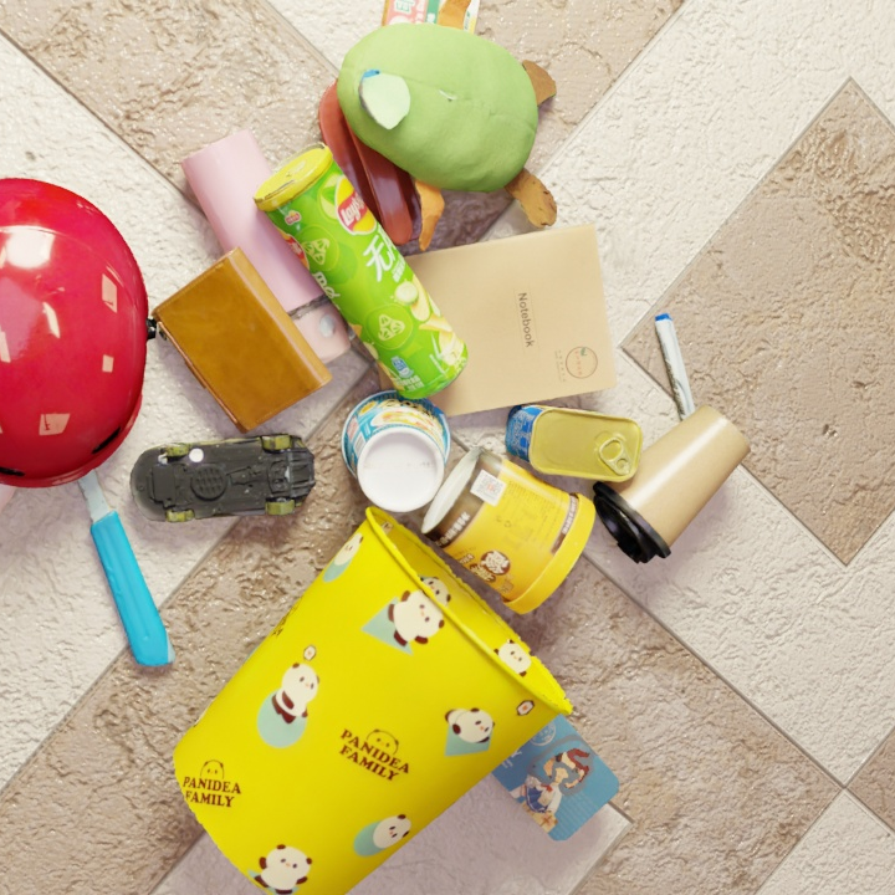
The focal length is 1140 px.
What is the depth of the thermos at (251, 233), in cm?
95.2
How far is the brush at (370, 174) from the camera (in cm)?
95.1
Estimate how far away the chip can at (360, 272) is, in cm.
92.6
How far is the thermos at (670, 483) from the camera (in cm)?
103.6
